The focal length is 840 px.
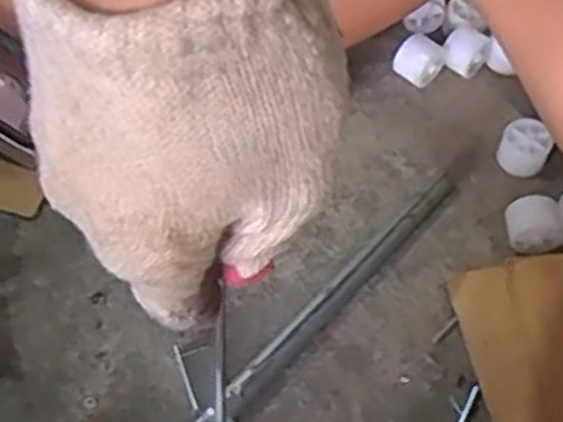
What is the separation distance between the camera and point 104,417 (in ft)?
1.600

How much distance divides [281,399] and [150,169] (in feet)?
1.082

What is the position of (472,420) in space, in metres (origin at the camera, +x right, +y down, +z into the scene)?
(0.113, 0.124, 0.497)

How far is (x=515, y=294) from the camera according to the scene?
1.790 feet

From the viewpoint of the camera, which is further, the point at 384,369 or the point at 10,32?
the point at 10,32

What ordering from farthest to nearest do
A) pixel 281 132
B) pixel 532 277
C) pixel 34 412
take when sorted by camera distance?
pixel 532 277 → pixel 34 412 → pixel 281 132

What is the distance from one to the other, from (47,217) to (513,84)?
1.215ft

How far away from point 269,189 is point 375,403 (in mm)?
328

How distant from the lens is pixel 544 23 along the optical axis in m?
0.506

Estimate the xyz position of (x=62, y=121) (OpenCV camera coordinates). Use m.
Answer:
(-0.054, -0.022, 0.205)

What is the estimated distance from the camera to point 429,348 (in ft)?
1.731

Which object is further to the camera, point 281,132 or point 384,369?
point 384,369

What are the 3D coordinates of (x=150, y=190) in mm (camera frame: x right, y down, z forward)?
(-31, -5, 200)

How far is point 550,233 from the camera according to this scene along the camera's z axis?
1.843ft

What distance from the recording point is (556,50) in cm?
49.9

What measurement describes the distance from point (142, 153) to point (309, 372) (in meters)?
0.344

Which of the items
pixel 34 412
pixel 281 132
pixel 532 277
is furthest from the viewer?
pixel 532 277

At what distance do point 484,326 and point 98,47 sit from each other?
408mm

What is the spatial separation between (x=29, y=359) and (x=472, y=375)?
0.895 feet

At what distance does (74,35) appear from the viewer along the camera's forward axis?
0.179 metres

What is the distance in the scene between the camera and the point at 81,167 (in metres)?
0.209

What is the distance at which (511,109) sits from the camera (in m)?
0.656

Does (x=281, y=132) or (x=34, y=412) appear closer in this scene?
(x=281, y=132)
